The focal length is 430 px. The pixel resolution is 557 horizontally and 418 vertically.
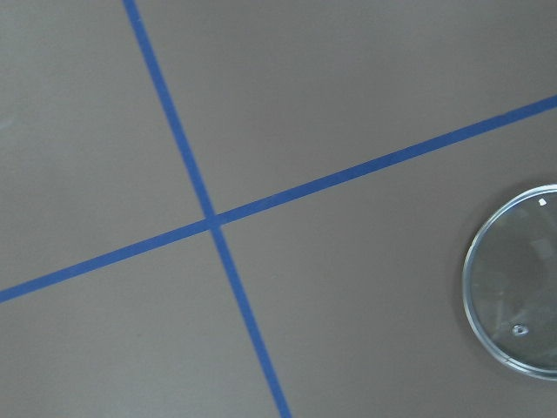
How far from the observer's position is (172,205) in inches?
15.45

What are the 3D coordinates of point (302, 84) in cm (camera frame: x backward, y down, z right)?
(-38.5, -11.3, -1.2)

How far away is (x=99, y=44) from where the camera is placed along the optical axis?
1.268 ft

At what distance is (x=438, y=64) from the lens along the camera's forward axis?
1.249 feet

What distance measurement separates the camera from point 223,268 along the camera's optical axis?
396mm

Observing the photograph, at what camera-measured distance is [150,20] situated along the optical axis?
0.384 m

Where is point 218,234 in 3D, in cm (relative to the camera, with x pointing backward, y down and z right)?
(-39.4, 2.4, -9.0)

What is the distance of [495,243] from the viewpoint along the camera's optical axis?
38.9 cm

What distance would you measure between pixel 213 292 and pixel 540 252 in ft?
0.994

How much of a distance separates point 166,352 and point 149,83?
25.2 cm

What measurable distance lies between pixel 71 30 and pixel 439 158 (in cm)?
35.5

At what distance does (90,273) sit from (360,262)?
0.255 metres

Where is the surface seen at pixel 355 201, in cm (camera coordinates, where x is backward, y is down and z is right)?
(-38.9, -0.7, 3.6)

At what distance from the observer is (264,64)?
38.4cm

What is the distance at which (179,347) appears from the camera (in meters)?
0.403

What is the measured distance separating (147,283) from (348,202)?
0.665 feet

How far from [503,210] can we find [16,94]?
1.510 ft

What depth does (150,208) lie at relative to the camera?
393 millimetres
